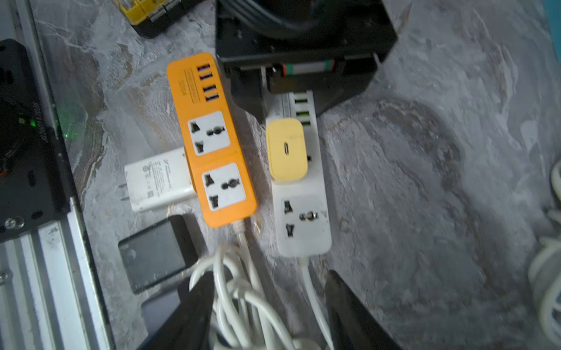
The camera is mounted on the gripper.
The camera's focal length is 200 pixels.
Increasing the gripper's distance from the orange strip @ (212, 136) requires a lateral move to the right.
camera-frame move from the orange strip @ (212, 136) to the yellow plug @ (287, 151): 2.7 inches right, 0.7 inches down and 1.7 inches back
